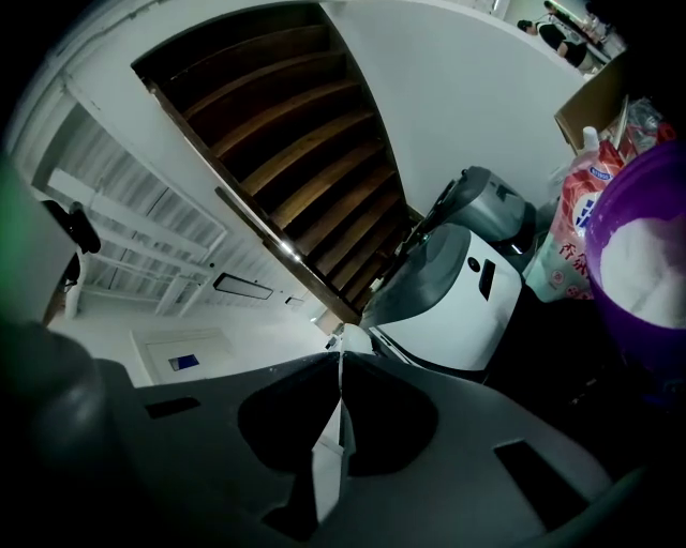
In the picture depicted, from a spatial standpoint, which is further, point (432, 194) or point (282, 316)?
point (282, 316)

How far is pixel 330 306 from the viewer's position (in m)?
1.597

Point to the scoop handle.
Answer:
[328,472]

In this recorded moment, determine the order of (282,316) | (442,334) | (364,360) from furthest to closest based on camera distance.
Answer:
1. (282,316)
2. (442,334)
3. (364,360)

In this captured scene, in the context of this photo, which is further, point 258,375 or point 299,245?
point 299,245

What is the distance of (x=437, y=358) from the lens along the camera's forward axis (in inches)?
17.42

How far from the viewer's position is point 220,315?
1977mm

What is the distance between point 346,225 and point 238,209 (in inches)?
36.30

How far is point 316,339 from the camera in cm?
426.9

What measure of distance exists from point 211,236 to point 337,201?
1.302 m

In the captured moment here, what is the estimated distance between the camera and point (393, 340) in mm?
570

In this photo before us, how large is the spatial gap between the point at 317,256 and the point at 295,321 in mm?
3347

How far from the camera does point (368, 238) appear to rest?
5.455ft

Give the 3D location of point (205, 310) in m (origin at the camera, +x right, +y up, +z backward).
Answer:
(-1.807, -0.505, -1.758)

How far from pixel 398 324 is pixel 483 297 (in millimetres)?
275

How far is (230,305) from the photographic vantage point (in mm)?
2442

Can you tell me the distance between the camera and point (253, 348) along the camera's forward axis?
201.7 cm

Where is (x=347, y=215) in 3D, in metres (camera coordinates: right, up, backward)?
(0.058, 0.472, -1.279)
